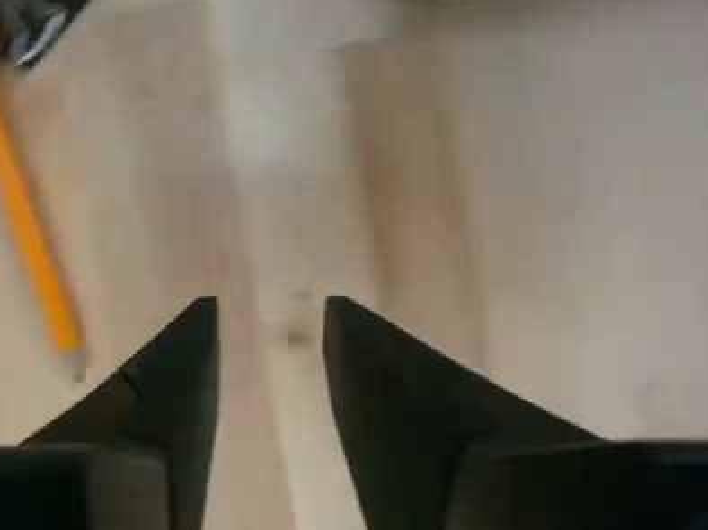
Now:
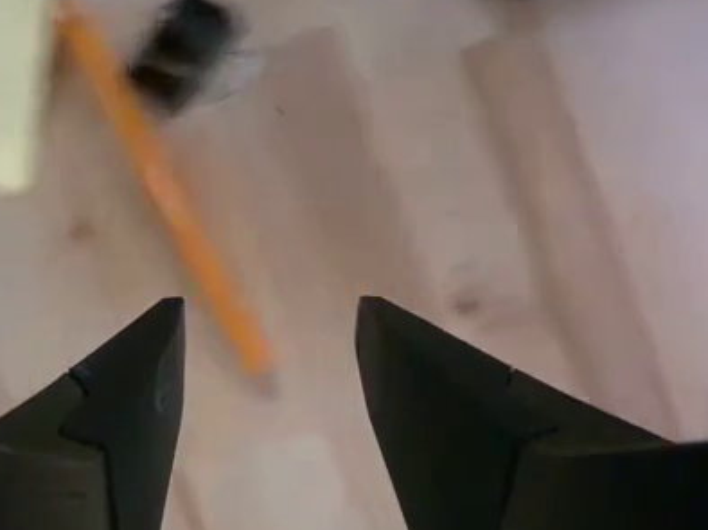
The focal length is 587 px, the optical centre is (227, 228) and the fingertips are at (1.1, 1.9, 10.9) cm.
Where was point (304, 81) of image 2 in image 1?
[157, 51]
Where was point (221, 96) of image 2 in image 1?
[68, 51]
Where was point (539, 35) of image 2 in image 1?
[435, 41]
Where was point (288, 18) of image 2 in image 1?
out of view
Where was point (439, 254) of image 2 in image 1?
[274, 277]
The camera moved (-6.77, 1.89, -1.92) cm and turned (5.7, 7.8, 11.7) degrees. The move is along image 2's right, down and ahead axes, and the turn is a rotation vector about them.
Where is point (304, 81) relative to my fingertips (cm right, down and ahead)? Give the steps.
Same point in image 1: (157, 51)
Lens distortion: small
With the camera's turn undone = (157, 51) rotated by (-5.7, -7.8, -11.7) degrees = (48, 134)
Parallax in x = 48 - 304 = -256 px
Pixels from centre = 48 - 227 = -179 px
Depth = (focal length * move right - pixels from centre * move ahead) / parallax = (587 * (-6.77) - (-179) * (-1.92)) / (-256) = (-3973.99 - 343.68) / (-256) = -4317.67 / (-256) = 16.9 cm
Right of the camera = (x - centre x) * depth / focal length = (304 - 227) * 16.9 / 587 = 2.2 cm
Down from the camera = (y - centre y) * depth / focal length = (81 - 228) * 16.9 / 587 = -4.2 cm
Offset = (right, down, depth) - fingertips = (2.2, -4.2, 16.9) - (1.1, 1.9, 10.9) = (1.1, -6.1, 6.0) cm
Between the fingers? no
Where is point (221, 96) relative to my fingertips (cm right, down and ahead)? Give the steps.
Same point in image 1: (68, 51)
Lens distortion: small
With the camera's turn undone = (68, 51) rotated by (-5.7, -7.8, -11.7) degrees = (-45, 150)
Parallax in x = -45 - 221 = -266 px
Pixels from centre = -45 - 227 = -272 px
Depth = (focal length * move right - pixels from centre * move ahead) / parallax = (587 * (-6.77) - (-272) * (-1.92)) / (-266) = (-3973.99 - 522.24) / (-266) = -4496.23 / (-266) = 16.9 cm
Right of the camera = (x - centre x) * depth / focal length = (221 - 227) * 16.9 / 587 = -0.2 cm
Down from the camera = (y - centre y) * depth / focal length = (96 - 228) * 16.9 / 587 = -3.8 cm
Offset = (right, down, depth) - fingertips = (-0.2, -3.8, 16.9) - (1.1, 1.9, 10.9) = (-1.3, -5.7, 6.0) cm
Between the fingers? no
